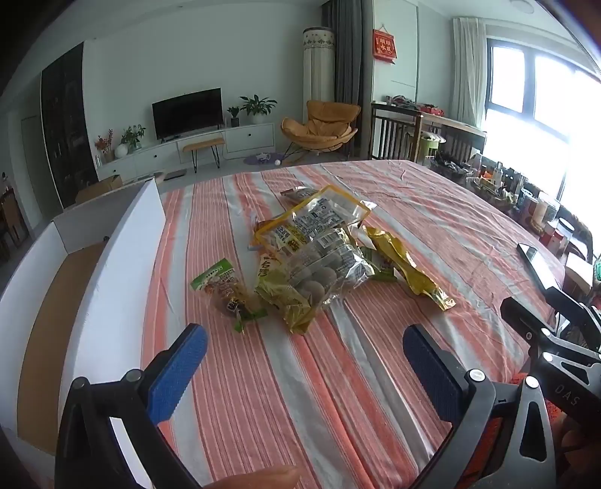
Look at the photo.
measured distance the white box at (113, 263) to pixel (367, 150) ... 2.71 meters
measured distance pixel (294, 239) to pixel (429, 301) ... 0.20 meters
pixel (367, 150) range from camera ... 2.41 meters
the white box at (113, 263) depth ... 0.19 meters
pixel (188, 103) depth value ... 2.06 meters
pixel (263, 140) distance from viewpoint ... 2.59 meters
